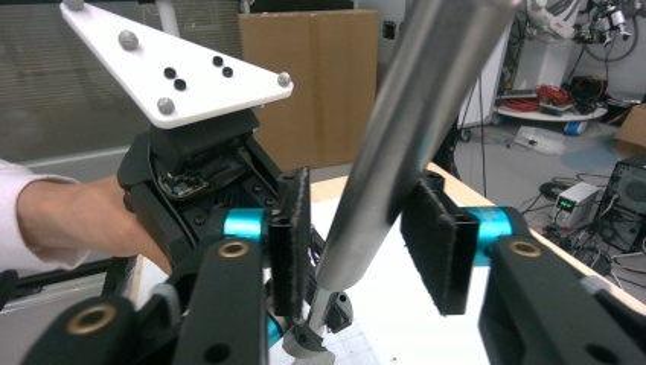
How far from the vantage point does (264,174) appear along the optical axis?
193 mm

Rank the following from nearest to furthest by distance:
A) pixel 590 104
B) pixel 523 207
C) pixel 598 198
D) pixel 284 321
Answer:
pixel 284 321 → pixel 598 198 → pixel 523 207 → pixel 590 104

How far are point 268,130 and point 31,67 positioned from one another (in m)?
1.66

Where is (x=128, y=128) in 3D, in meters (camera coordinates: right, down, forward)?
(-1.475, -0.406, 2.500)

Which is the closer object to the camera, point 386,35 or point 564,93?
point 386,35

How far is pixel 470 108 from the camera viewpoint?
2.26m

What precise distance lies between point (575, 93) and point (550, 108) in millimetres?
375

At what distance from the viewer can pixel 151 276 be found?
0.45m

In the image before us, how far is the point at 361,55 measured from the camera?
1.81m

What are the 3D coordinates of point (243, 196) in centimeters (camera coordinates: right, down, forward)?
(-4.5, 0.8, 18.5)

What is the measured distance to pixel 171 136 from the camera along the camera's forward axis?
0.14 m

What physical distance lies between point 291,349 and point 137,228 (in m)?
0.11

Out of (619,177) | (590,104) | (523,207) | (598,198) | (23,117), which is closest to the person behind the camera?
(619,177)

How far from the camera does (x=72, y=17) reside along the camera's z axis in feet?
0.39

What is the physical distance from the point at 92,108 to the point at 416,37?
2.88 metres

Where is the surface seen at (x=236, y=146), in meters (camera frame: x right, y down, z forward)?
(-0.047, -0.019, 0.181)

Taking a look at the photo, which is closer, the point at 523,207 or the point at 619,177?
the point at 619,177

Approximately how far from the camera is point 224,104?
0.13 metres

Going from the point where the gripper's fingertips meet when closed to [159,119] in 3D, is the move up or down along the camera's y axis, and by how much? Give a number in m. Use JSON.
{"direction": "up", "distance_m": 0.029}

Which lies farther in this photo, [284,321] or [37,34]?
[37,34]

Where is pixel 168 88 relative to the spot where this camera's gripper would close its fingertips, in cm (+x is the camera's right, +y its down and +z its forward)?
(-6.6, -4.1, 1.0)

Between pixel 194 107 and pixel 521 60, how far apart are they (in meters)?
3.15

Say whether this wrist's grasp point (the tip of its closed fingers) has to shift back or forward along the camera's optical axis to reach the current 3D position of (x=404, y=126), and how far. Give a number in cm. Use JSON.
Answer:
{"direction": "back", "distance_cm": 4.0}

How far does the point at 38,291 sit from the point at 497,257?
174.3 cm

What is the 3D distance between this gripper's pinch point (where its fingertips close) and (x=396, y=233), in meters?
0.41

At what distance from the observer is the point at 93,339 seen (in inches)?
1.81

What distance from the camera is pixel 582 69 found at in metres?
2.81
